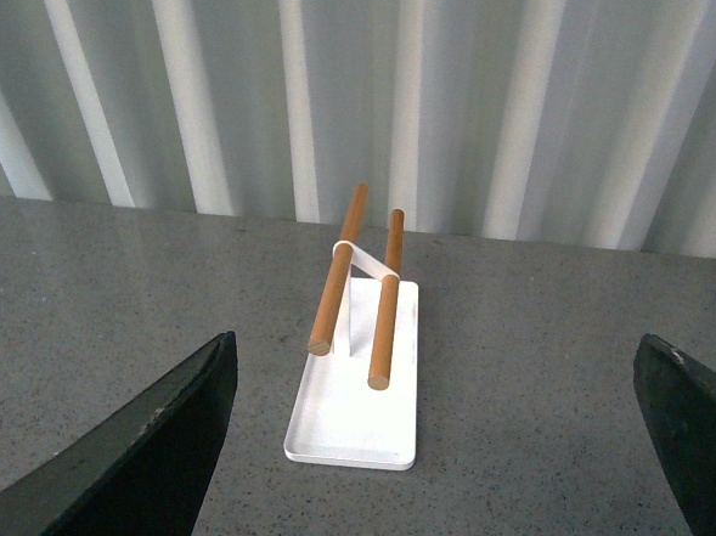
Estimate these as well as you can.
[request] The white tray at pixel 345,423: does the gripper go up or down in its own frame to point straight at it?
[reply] Down
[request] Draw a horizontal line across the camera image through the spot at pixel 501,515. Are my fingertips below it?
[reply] No
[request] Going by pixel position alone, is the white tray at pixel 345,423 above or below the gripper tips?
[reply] Below
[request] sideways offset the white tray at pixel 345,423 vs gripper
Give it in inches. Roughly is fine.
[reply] Left by 2 inches
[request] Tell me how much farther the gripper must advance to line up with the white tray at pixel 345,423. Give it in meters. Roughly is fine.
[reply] About 0.21 meters
